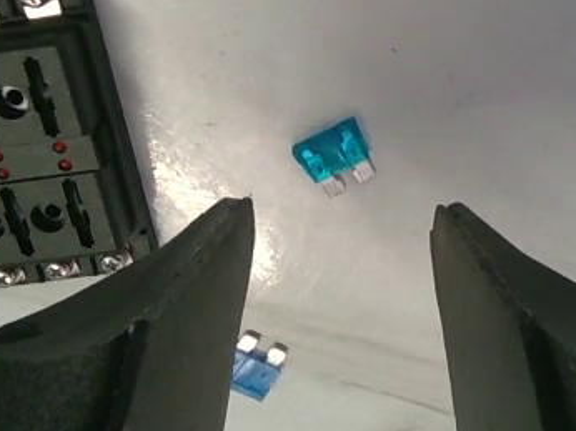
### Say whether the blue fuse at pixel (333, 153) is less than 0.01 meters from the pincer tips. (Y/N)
N

